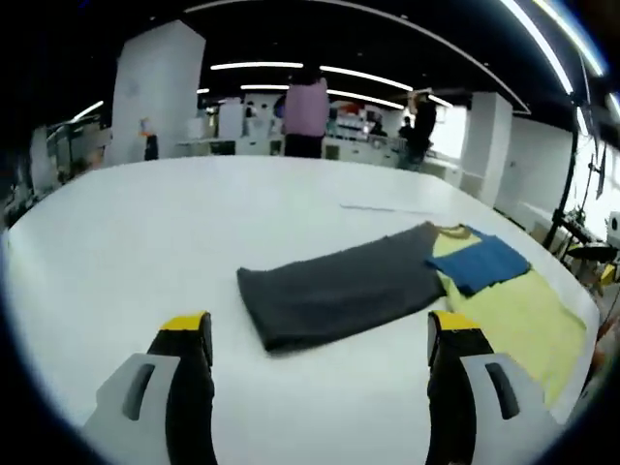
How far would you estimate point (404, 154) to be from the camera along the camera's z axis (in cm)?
216.4

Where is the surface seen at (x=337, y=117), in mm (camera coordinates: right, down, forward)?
(519, -3012, 5052)

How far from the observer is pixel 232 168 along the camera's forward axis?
0.684m

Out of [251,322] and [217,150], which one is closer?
[251,322]

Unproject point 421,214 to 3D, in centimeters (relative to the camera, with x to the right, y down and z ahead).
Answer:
(25.7, -3.3, 46.7)

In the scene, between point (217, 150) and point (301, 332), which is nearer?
point (301, 332)

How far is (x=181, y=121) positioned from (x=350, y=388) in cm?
313.6

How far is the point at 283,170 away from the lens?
2.250 ft

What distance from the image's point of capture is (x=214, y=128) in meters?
2.019

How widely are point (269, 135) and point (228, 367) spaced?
240.2cm

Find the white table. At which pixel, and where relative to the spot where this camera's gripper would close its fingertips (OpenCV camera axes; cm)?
(145, 252), offset (-25.1, -1.5, 9.7)

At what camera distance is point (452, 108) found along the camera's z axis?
386.3 cm

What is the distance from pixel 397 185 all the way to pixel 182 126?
9.377 feet

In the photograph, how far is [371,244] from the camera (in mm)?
311

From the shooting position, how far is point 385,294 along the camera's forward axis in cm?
21.5

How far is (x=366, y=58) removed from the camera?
326.8cm

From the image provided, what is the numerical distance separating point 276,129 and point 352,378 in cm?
242.4

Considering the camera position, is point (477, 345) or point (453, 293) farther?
point (453, 293)
